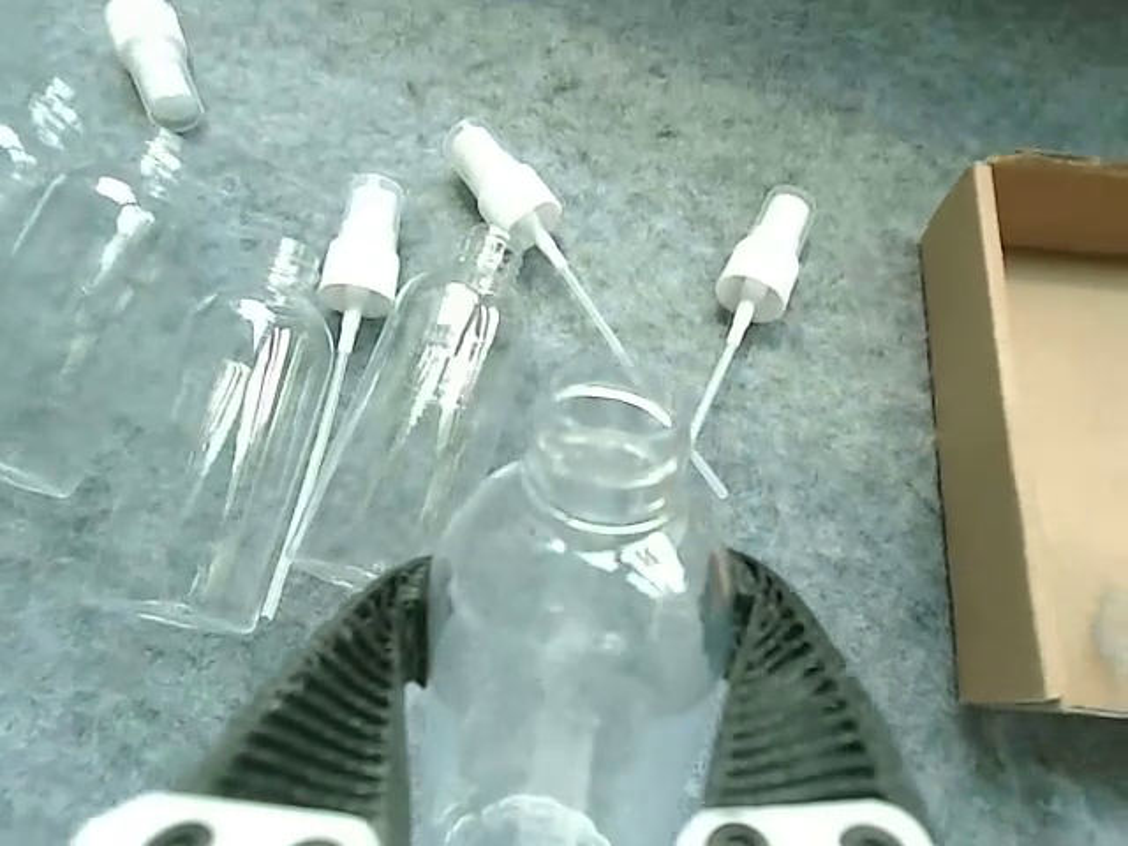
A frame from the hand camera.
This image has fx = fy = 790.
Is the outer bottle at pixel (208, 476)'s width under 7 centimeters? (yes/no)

Yes.

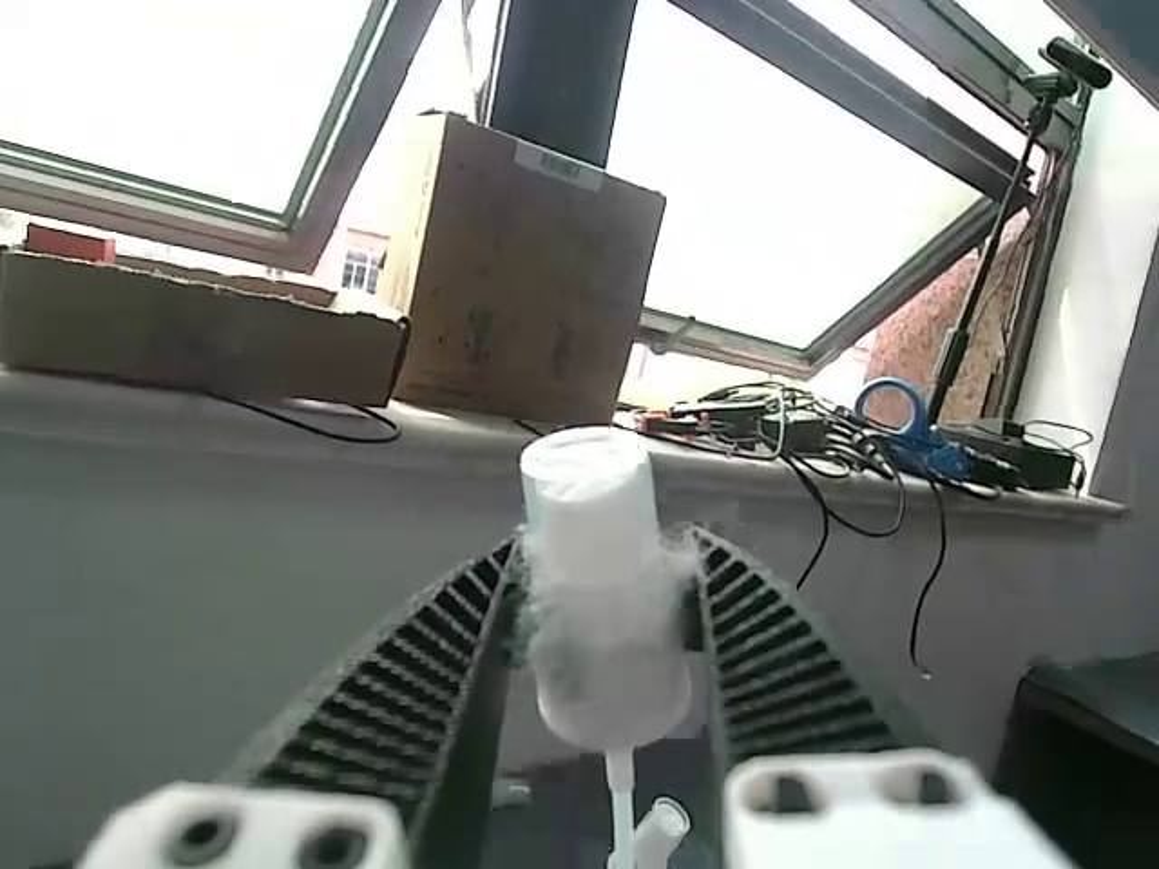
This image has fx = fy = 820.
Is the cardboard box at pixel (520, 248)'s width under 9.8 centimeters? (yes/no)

No.

